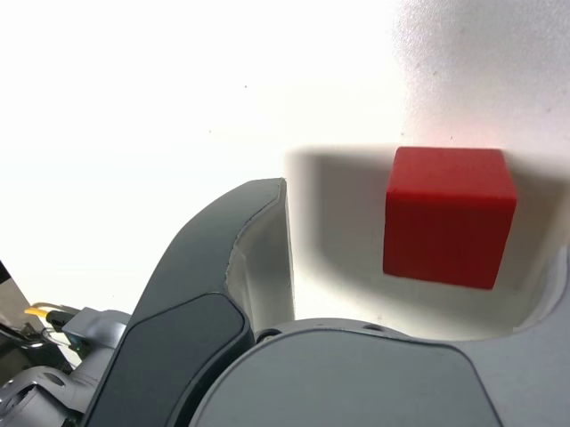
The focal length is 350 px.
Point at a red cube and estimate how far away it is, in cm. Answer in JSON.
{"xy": [450, 196], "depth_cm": 11.3}
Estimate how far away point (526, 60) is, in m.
0.119
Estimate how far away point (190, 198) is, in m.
0.216
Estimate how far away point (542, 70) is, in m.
0.119
